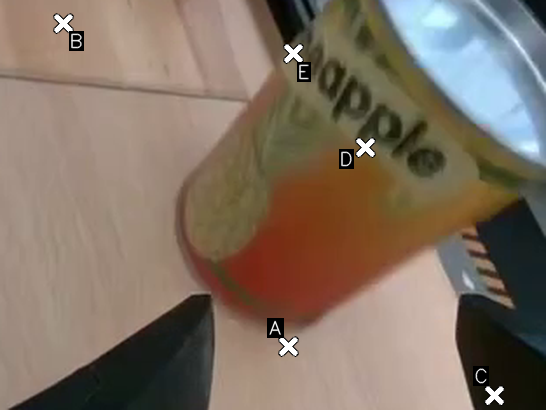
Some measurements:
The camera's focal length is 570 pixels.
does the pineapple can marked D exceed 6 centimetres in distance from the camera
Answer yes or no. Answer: yes
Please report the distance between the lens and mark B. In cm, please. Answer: 26.0 centimetres
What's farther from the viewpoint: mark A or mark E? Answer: mark A
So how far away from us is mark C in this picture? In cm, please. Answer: 8.9 centimetres
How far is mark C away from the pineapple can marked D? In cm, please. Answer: 5.6 centimetres
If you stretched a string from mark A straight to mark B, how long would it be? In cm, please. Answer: 18.0 centimetres
